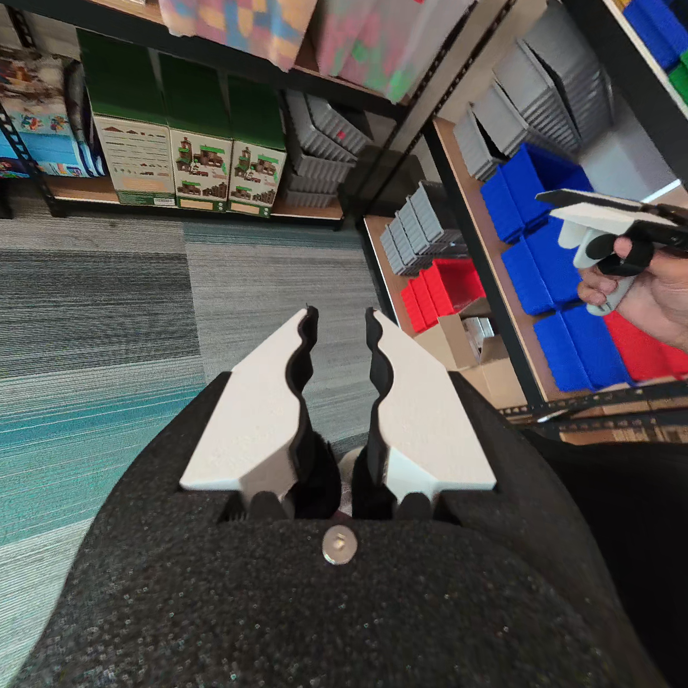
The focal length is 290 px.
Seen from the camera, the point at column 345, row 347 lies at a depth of 142 centimeters.
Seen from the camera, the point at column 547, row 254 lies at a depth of 93 centimeters.
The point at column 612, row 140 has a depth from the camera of 117 centimeters.
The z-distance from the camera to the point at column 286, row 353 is 10 centimeters.
